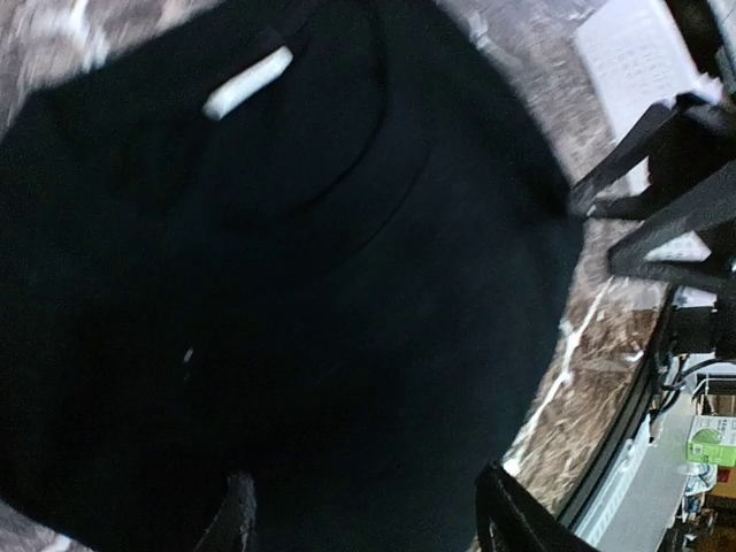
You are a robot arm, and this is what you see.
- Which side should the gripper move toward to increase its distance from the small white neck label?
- Right
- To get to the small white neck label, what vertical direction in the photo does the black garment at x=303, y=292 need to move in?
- Up
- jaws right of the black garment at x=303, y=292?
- Yes
